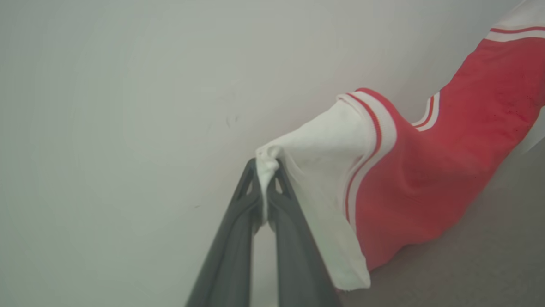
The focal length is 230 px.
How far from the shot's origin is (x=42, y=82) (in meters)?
0.238

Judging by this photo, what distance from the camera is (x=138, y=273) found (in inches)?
15.53

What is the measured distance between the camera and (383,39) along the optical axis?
30.2 centimetres

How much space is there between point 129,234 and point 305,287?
0.390 m

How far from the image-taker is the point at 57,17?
212 millimetres

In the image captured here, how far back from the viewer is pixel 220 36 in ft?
0.853

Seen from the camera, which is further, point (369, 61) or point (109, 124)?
point (369, 61)

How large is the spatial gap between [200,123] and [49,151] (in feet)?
0.625

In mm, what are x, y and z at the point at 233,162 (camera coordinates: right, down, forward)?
(-57, 12, 336)

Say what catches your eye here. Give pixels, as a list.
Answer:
- shirt (441,164)

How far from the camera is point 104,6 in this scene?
8.80 inches

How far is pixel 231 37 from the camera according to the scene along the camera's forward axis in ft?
0.862

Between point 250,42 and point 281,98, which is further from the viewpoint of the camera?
point 281,98

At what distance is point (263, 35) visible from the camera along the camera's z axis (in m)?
0.269

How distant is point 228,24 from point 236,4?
0.023 m

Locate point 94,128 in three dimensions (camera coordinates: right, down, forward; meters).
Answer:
(-0.219, -0.031, 0.275)

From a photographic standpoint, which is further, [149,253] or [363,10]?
[149,253]

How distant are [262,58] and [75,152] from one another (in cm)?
26.6
